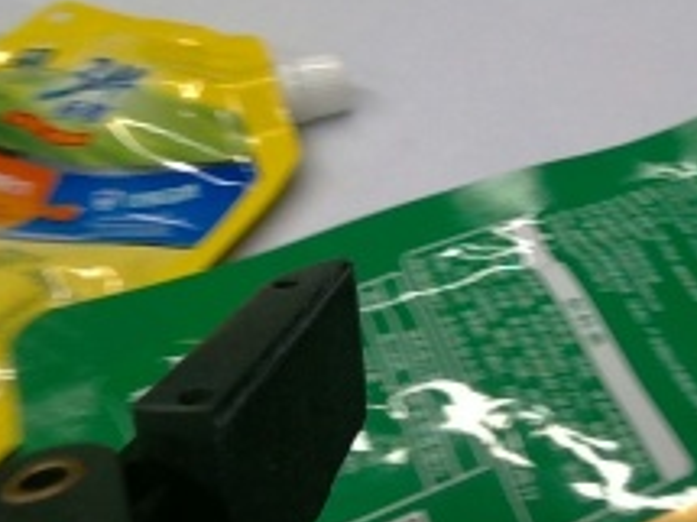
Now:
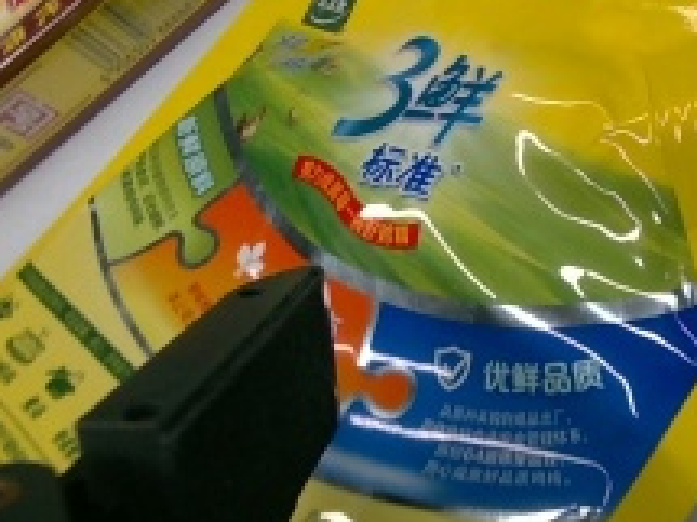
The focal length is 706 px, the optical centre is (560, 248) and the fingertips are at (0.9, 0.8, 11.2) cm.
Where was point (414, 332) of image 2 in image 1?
[84, 185]
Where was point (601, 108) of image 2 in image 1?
[208, 82]
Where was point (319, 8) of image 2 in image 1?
[23, 52]
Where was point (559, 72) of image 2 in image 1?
[184, 70]
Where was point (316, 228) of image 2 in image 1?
[18, 143]
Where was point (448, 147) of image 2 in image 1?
[114, 99]
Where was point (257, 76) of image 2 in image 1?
out of view
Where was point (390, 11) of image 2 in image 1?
[82, 50]
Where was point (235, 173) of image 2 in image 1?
out of view
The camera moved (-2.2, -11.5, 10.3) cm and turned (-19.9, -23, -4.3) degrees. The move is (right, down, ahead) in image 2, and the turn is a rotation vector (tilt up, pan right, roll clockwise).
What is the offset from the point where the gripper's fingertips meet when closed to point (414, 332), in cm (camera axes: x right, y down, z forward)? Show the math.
Match in image 1: (84, 185)
Lens distortion: small
Corrected for the turn = (84, 185) rotated by (19.9, 23, 4.3) degrees = (414, -75)
Shift in y = -75 - 332 = -407 px
Pixels from centre = -75 - 248 = -323 px
Depth = (focal length * move down - pixels from centre * move ahead) / shift = (706 * (-11.5) - (-323) * 10.3) / (-407) = (-8119 - (-3326.9)) / (-407) = -4792.1 / (-407) = 11.8 cm
Right of the camera = (x - centre x) * depth / focal length = (414 - 560) * 11.8 / 706 = -2.4 cm
Down from the camera = (y - centre y) * depth / focal length = (332 - 248) * 11.8 / 706 = 1.4 cm
From the fingertips = (right, down, depth) - fingertips = (-2.4, 1.4, 11.8) - (0.9, 0.8, 11.2) = (-3.3, 0.6, 0.6) cm
Would closing now pinch that exact spot? maybe
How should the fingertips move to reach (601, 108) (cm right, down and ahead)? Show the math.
Match in image 1: (208, 82)
Lens distortion: small
Corrected for the turn = (208, 82) rotated by (19.9, 23, 4.3) degrees = (515, -195)
Shift in y = -195 - 108 = -303 px
Pixels from centre = -195 - 248 = -443 px
Depth = (focal length * move down - pixels from centre * move ahead) / shift = (706 * (-11.5) - (-443) * 10.3) / (-303) = (-8119 - (-4562.9)) / (-303) = -3556.1 / (-303) = 11.7 cm
Right of the camera = (x - centre x) * depth / focal length = (601 - 560) * 11.7 / 706 = 0.7 cm
Down from the camera = (y - centre y) * depth / focal length = (108 - 248) * 11.7 / 706 = -2.3 cm
From the fingertips = (right, down, depth) - fingertips = (0.7, -2.3, 11.7) - (0.9, 0.8, 11.2) = (-0.2, -3.1, 0.5) cm
Would closing now pinch that exact spot? no
